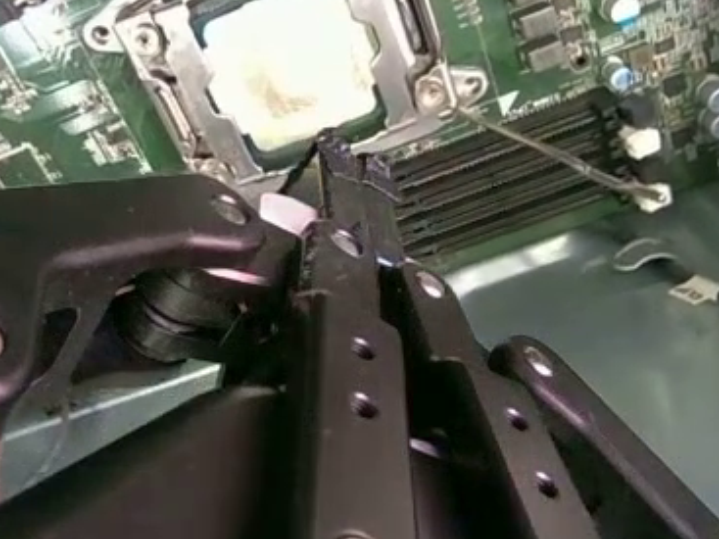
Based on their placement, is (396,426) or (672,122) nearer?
(396,426)

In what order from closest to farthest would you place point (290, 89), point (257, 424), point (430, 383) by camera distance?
1. point (257, 424)
2. point (430, 383)
3. point (290, 89)

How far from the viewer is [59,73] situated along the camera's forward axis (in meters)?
0.22

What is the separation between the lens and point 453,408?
0.10 metres

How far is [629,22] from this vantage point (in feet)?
0.74

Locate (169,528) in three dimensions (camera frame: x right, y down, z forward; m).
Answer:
(-0.016, 0.022, 0.066)

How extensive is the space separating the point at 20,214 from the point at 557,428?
0.08 metres

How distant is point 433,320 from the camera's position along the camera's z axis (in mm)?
116

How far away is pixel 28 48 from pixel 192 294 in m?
0.14

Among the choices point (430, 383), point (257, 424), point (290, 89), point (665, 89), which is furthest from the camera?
point (665, 89)

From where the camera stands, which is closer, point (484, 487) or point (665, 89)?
point (484, 487)

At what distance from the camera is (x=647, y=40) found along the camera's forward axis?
23.2 cm

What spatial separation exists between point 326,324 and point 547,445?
2.9cm

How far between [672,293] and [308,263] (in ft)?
0.52

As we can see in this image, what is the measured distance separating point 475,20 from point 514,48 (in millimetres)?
15

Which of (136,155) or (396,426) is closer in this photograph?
(396,426)

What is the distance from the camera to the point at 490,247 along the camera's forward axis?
0.27 m

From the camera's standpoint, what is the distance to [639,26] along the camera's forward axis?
0.752 ft

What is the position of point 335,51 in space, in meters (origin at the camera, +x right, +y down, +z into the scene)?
(-0.007, -0.061, 0.216)

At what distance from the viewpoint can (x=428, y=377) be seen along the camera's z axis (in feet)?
0.35

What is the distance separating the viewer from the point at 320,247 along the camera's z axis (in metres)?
0.12

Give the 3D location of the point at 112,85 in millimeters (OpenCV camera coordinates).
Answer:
(-72, -54, 221)

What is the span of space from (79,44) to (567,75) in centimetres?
14.3
